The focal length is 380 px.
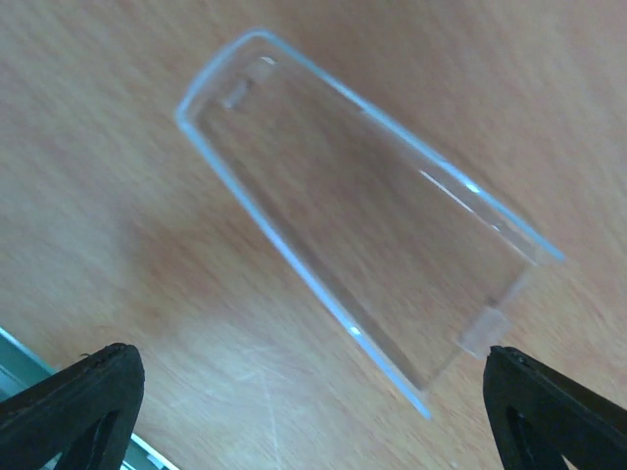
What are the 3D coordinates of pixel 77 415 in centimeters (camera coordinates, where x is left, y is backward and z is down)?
(4.4, -7.2, 3.5)

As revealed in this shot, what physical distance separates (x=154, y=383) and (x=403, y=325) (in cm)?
9.3

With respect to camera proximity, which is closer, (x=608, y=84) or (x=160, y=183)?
(x=160, y=183)

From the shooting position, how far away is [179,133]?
12.2 cm

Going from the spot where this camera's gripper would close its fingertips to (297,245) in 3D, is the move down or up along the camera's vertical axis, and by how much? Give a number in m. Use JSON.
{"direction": "up", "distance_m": 0.029}

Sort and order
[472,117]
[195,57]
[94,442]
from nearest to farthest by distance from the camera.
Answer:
[94,442] < [195,57] < [472,117]

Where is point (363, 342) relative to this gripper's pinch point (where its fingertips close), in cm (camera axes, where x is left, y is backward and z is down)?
(-2.0, -5.1, 0.8)

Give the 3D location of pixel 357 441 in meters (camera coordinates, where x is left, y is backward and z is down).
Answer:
(-0.019, -0.152, 0.083)

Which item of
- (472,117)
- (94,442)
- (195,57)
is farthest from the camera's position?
(472,117)

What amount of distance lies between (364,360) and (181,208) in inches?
3.47

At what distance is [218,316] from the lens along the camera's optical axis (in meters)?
0.133

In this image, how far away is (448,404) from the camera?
15.9 centimetres

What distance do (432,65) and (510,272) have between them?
8.8cm

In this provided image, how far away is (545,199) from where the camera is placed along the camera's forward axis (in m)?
0.155

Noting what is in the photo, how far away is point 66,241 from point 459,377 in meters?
0.155

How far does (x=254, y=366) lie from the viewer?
0.454 ft

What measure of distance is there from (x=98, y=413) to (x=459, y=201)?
0.132 metres

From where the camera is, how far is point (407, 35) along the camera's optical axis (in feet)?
0.437

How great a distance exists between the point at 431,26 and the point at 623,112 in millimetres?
92

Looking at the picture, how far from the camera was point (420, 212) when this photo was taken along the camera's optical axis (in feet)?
0.472

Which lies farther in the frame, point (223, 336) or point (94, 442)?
point (223, 336)

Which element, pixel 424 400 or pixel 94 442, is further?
pixel 424 400

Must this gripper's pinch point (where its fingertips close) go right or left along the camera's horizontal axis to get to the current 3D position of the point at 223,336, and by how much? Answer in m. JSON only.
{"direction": "left", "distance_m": 0.031}

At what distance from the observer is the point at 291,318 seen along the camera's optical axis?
139 mm

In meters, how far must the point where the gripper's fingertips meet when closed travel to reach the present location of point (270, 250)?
0.049

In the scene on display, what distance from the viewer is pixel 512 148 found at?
0.486 feet

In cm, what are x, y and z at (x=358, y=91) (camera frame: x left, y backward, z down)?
(-1.7, -13.2, -4.9)
